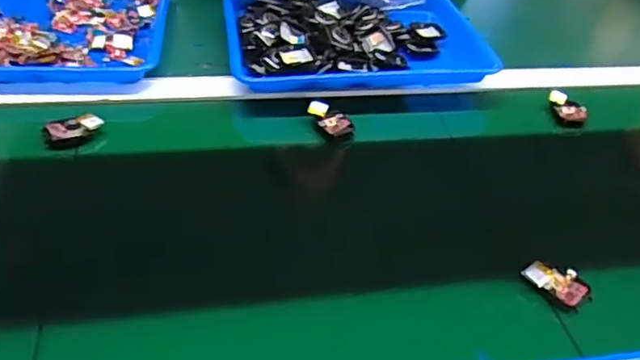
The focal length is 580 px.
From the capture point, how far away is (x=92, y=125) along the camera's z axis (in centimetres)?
61.0

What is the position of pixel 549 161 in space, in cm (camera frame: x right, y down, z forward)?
(57.6, -4.8, 146.5)

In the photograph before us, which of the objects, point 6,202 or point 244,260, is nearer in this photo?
point 6,202

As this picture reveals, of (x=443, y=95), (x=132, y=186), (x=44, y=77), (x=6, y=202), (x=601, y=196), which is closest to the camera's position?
(x=44, y=77)

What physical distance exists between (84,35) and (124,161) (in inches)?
13.03

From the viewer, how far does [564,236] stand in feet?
4.983

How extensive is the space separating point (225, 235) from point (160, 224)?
0.404 feet

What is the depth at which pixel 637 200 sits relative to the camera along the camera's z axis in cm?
135.3

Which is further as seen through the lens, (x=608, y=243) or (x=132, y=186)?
(x=608, y=243)

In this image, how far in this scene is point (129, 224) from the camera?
1039mm

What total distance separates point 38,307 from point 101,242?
0.461 feet

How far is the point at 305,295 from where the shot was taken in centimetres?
113.9

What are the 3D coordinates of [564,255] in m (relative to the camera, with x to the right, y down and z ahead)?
(0.642, 0.198, 1.530)

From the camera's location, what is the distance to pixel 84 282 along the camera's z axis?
99.0cm

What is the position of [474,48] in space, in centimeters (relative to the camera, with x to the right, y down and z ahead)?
(20.3, -17.3, 76.7)

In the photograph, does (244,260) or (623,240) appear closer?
(244,260)

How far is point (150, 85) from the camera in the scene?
0.674 meters

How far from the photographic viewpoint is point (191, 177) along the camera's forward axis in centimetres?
109.5

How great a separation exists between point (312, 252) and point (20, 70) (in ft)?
2.096

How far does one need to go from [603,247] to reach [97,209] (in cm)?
118.9

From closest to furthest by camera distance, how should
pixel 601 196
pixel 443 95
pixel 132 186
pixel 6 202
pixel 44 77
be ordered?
pixel 44 77, pixel 443 95, pixel 6 202, pixel 132 186, pixel 601 196

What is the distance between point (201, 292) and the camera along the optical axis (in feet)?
3.598

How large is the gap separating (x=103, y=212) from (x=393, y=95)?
0.571 meters
